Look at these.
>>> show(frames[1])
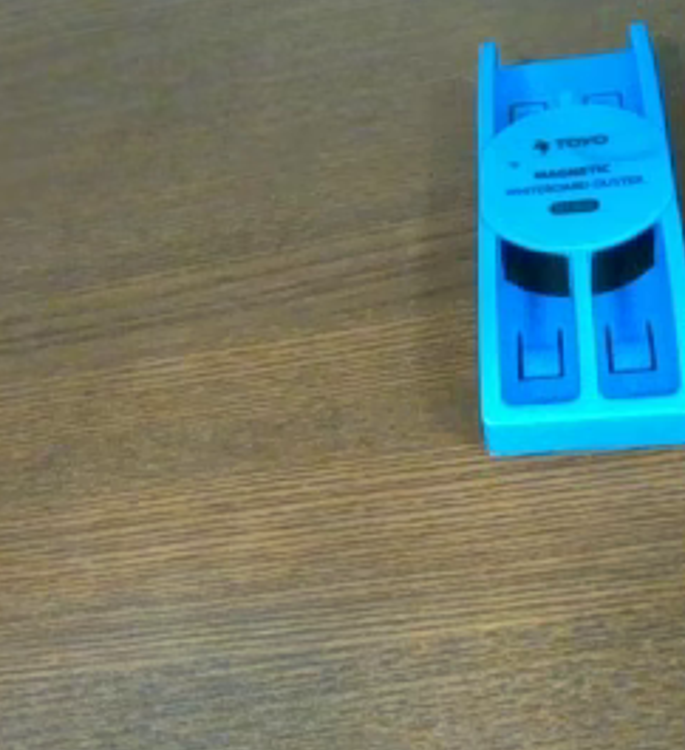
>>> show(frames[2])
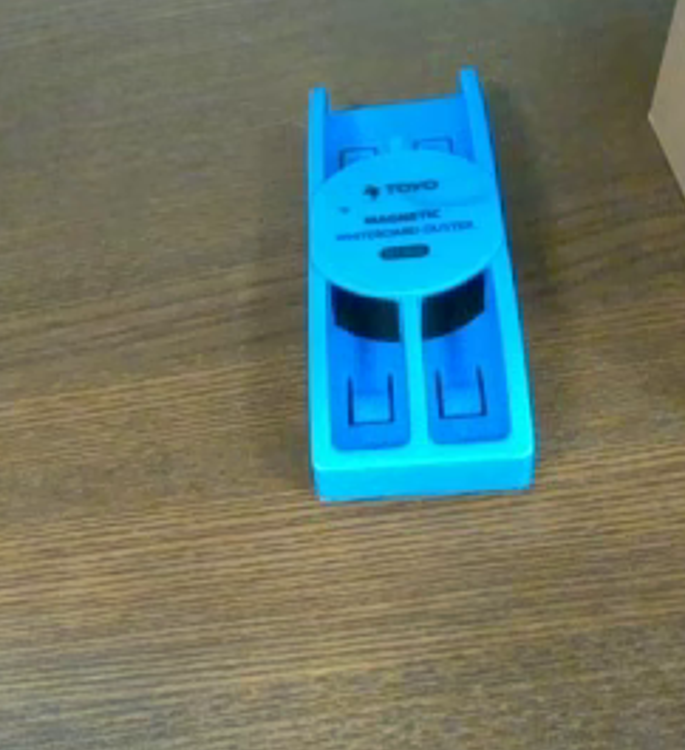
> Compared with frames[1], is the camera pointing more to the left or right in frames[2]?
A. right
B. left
A. right
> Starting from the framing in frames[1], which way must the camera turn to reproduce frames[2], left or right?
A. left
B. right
B. right
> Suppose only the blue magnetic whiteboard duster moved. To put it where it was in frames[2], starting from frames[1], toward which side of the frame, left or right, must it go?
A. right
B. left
B. left
